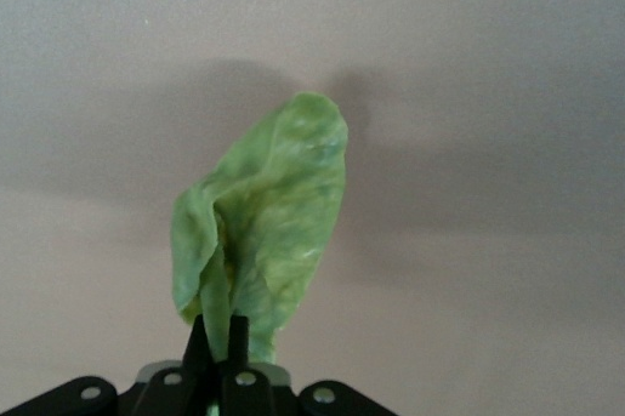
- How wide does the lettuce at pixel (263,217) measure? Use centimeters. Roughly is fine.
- 5 cm
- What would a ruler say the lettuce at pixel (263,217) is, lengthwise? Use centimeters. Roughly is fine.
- 8 cm
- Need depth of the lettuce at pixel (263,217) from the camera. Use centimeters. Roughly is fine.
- 15 cm
